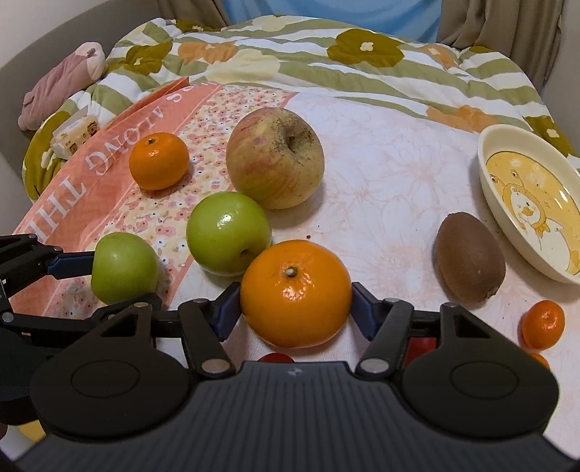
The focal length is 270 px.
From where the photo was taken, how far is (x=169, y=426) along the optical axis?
0.117 ft

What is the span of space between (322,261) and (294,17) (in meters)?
1.211

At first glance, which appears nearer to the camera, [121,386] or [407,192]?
[121,386]

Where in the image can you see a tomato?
[275,357]

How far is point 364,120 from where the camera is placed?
0.276 m

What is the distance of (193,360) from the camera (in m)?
0.059

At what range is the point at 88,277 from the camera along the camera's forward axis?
0.598 ft

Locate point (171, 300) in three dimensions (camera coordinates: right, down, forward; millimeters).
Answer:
(-87, 53, 173)

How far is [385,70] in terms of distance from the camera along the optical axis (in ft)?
2.201

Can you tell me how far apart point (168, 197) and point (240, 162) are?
0.327 feet

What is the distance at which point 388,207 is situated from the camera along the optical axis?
0.208 m

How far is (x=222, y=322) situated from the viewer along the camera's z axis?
10.1 centimetres

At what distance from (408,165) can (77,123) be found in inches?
31.99

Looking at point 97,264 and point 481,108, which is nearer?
point 97,264

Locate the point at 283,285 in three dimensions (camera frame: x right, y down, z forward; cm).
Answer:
(-0.5, 2.6, 11.6)

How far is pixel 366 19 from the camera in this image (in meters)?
1.056

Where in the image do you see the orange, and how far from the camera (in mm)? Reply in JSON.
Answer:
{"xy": [295, 292], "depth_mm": 114}

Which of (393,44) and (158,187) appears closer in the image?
(158,187)

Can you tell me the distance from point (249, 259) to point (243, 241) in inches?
0.53
